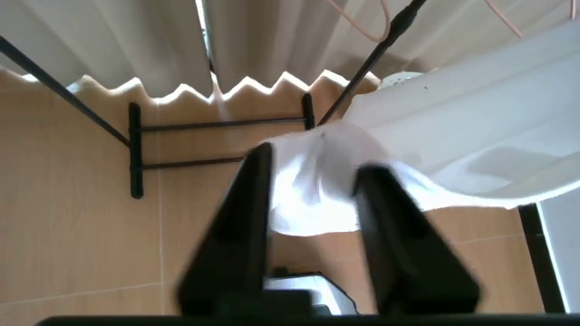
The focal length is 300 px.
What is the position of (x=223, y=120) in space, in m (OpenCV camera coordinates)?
(-0.273, -0.169, 1.270)

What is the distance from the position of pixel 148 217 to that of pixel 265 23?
84.2 cm

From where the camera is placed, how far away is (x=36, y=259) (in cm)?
105.6

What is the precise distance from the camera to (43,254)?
106.4 cm

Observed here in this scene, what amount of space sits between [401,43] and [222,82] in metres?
0.70

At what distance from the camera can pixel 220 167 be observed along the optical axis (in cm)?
123.5

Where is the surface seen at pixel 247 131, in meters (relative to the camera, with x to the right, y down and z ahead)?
(-0.169, -0.123, 1.282)

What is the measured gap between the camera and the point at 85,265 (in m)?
1.07

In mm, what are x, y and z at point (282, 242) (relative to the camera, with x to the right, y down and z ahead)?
(-19, 337, 1201)

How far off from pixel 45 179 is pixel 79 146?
172 millimetres

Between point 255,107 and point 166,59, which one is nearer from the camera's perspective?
point 166,59

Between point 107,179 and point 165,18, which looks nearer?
point 165,18

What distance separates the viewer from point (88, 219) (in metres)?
1.11

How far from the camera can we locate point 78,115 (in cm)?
120.9

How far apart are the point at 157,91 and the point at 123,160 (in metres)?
0.31

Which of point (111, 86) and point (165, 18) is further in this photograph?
point (111, 86)

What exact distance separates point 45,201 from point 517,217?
201.8cm

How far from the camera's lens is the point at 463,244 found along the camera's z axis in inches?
50.58

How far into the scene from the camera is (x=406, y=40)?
105.7cm

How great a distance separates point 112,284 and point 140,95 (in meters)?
0.76

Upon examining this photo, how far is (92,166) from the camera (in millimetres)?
1167
